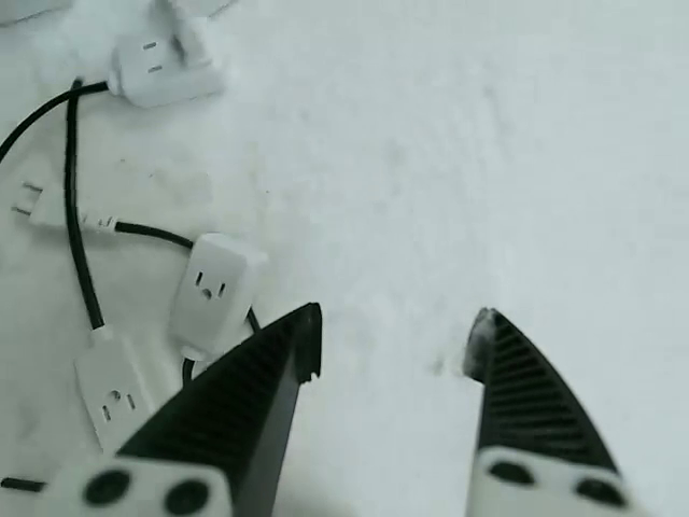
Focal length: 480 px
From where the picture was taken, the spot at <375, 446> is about 22.0 centimetres away.
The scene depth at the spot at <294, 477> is 22.0 centimetres.
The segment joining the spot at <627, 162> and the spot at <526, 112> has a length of 5.2 centimetres.
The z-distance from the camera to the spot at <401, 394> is 22.1 centimetres.
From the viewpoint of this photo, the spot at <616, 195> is 22.7 centimetres away.
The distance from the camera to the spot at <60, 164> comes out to 23.8 centimetres.
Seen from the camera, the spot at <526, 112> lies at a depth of 23.2 centimetres.
